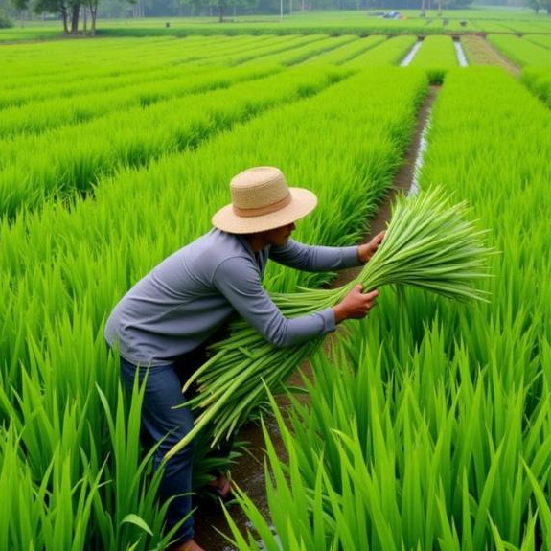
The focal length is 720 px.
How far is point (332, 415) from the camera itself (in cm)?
192

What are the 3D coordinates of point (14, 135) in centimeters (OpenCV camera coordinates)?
(-283, -152, 778)

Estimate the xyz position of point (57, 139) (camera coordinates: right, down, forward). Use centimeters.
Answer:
(-221, -138, 729)

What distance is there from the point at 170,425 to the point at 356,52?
2939cm

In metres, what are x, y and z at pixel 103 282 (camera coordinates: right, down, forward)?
(-0.65, 0.03, 2.72)

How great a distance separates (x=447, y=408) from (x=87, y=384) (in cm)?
103

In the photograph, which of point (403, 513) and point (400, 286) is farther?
point (400, 286)

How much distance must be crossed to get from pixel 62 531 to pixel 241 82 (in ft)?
47.1

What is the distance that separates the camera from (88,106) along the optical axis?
33.6 feet

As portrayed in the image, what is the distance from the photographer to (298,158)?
5756mm

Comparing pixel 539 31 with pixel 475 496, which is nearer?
pixel 475 496

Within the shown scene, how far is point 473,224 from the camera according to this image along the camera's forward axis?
109 inches

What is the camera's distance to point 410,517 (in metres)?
1.37

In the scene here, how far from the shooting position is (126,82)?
15.2 m

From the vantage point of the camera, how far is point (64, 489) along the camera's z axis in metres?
1.47

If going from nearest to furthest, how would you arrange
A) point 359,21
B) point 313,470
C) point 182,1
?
point 313,470, point 359,21, point 182,1

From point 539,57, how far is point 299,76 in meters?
12.4

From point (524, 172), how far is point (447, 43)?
1283 inches

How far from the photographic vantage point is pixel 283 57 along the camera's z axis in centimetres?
2622

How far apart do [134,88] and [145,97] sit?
1.01 m

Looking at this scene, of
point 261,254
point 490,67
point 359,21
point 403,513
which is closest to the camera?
point 403,513

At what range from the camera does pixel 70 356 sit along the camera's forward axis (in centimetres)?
213

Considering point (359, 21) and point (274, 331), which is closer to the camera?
point (274, 331)
